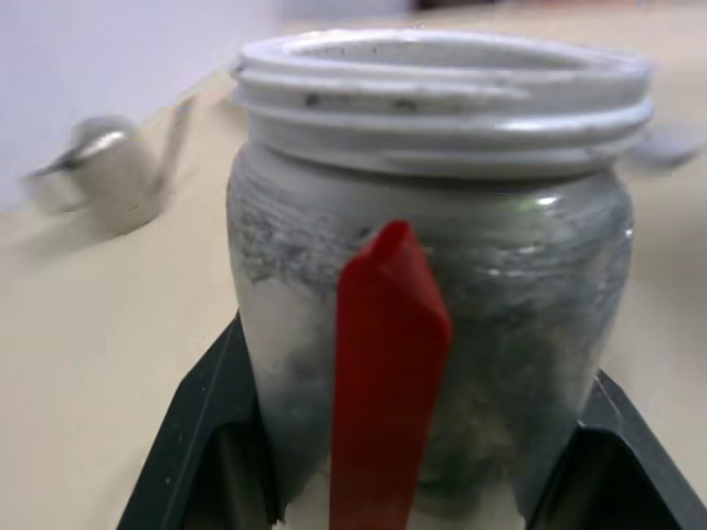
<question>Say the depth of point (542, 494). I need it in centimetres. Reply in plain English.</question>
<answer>I'd estimate 6.3 centimeters.</answer>
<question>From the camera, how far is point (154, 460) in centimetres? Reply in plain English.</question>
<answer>Somewhere near 5.6 centimeters.</answer>
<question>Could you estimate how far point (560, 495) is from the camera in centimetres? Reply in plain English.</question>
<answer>I'd estimate 6.4 centimeters.</answer>
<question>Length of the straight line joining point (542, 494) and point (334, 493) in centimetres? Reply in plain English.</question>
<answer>About 3.1 centimeters apart.</answer>
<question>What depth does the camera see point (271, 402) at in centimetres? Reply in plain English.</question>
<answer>Depth: 6.0 centimeters.</answer>
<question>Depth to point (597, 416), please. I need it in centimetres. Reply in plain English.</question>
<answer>Around 6.1 centimeters.</answer>
